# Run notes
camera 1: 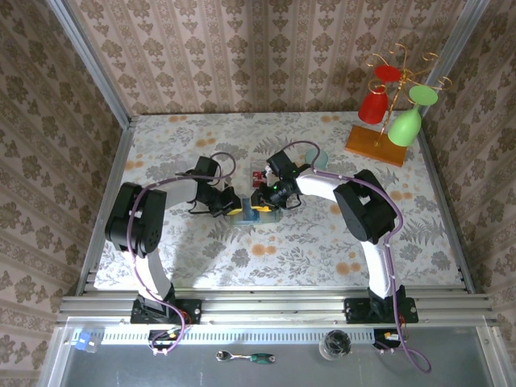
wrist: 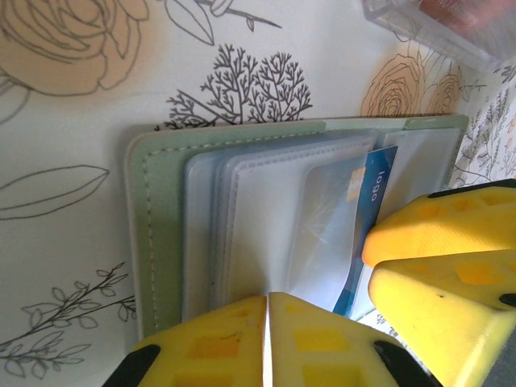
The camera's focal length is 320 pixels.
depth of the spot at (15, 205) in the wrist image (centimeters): 6
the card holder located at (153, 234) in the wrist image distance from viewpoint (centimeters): 7
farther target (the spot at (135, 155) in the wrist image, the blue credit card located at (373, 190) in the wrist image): blue credit card located at (373, 190) in the wrist image
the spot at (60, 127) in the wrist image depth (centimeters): 5
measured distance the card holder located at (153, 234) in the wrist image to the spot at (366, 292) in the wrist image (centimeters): 12
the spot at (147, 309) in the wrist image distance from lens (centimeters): 8
